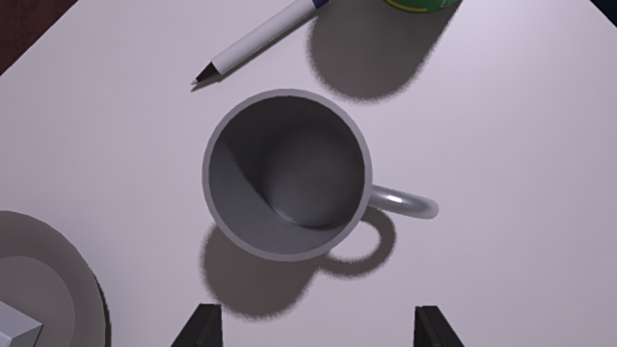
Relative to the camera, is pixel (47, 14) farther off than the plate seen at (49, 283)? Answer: Yes
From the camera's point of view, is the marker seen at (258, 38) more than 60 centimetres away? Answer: No
